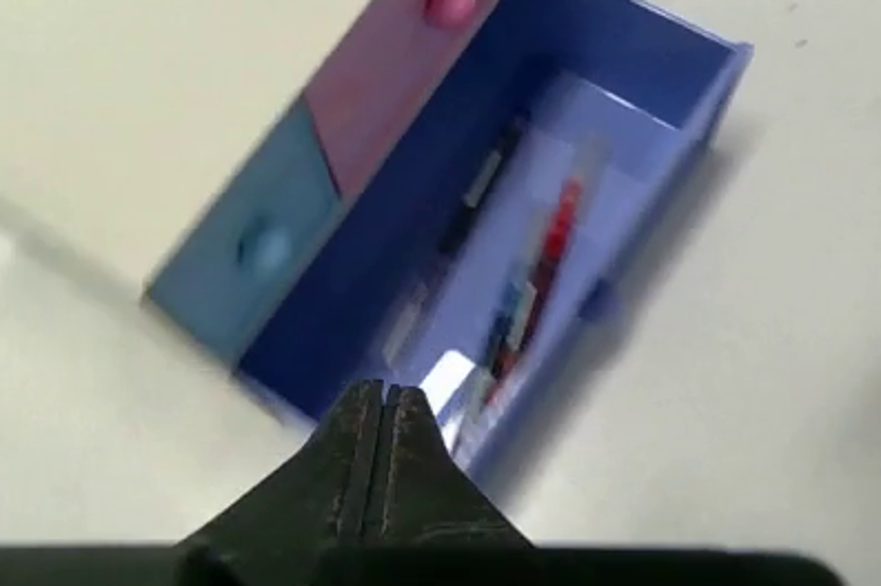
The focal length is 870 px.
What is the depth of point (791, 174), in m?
0.405
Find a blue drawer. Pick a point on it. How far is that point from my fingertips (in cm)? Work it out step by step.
Where the fingertips would meet: pixel (386, 406), depth ≈ 14.9 cm
Blue drawer: pixel (240, 260), depth ≈ 28.1 cm
Forward = object depth - fingertip depth = 28.1 - 14.9 = 13.2 cm
Right of the fingertips ≈ -5.2 cm
Down from the fingertips ≈ -3.2 cm
Distance = √(forward² + right² + down²) = √(13.2² + (-5.2)² + (-3.2)²) = 14.5 cm
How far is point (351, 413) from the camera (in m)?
0.125
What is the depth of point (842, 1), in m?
0.435
